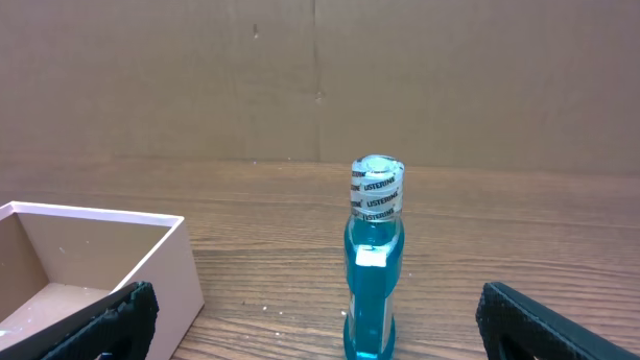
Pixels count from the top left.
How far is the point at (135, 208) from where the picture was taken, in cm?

approx. 50.6 cm

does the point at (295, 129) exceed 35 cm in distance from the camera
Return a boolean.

true

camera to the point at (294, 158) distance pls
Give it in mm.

approx. 642 mm

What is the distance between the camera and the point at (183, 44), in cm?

approx. 57.2 cm

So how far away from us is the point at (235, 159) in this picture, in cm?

approx. 66.2 cm

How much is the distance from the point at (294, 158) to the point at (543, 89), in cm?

approx. 42.1 cm

